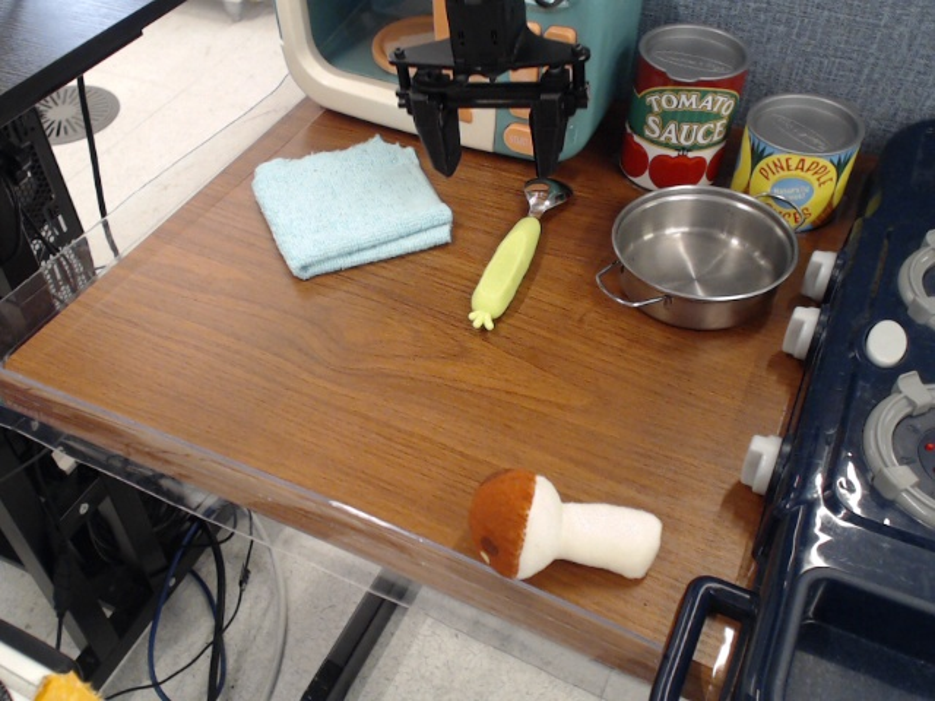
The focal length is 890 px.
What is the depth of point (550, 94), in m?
0.443
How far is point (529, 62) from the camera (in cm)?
43.9
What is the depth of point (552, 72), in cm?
45.0
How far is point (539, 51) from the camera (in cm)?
44.5
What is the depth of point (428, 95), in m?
0.462
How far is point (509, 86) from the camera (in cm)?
46.0
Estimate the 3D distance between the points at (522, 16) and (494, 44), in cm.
3.8
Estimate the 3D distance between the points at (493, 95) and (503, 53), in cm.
2.9
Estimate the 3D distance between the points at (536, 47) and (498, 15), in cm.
3.5
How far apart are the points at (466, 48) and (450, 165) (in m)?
0.075
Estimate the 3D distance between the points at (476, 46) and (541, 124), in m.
0.051
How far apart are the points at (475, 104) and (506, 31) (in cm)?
4.7
